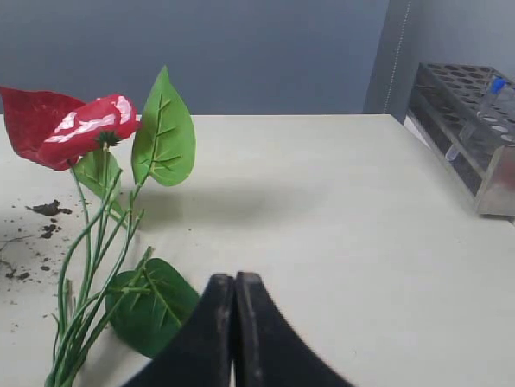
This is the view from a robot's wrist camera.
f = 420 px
Prompt: Cropping in from just one edge, from which edge, bottom or top, would the red bloom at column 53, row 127 survive longer than the soil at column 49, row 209?
Response: Bottom.

Prompt: Suppose a sheet of paper hides the photo's right half. Would most of the soil be hidden?
Response: No.

Prompt: Measuring distance in pixels from the image's bottom edge, which of the red bloom or the soil is farther?
Response: The red bloom.

Prompt: For the soil to be deleted by the crop, which half of the frame should be trimmed off, left or right?
Response: Left.

Prompt: Moving the red bloom away from the photo's centre by pushing: which side is the pusher on, right or left?
Response: Right.

